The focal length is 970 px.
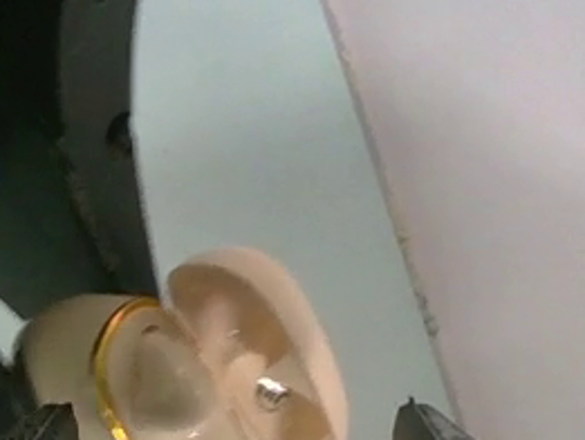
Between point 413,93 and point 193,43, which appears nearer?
point 193,43

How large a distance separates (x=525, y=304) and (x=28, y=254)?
62.6cm

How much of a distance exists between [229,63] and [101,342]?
54.4 cm

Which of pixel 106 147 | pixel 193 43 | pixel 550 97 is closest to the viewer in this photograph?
pixel 106 147

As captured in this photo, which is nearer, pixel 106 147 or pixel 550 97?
pixel 106 147

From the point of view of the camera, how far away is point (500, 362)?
0.79 metres

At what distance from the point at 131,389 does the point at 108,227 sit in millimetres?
28

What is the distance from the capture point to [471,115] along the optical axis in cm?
74.8

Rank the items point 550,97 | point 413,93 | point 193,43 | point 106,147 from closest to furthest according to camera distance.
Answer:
1. point 106,147
2. point 193,43
3. point 550,97
4. point 413,93

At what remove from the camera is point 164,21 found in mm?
643

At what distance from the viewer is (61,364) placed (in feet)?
0.51

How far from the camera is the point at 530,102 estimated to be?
2.355 ft

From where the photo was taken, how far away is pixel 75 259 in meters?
0.17

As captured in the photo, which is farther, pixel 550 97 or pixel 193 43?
pixel 550 97

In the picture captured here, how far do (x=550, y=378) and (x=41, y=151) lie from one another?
66.8cm

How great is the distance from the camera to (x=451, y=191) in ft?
2.54

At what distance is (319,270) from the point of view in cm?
71.0

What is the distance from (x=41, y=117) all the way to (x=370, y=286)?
61.7 centimetres

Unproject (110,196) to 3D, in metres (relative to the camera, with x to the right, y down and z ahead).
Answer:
(-0.031, -0.004, 0.162)

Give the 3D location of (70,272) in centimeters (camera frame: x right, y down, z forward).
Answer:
(-4.0, 1.0, 17.2)

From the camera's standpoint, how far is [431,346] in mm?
796

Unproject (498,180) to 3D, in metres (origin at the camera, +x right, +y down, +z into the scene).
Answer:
(0.155, -0.028, 0.747)
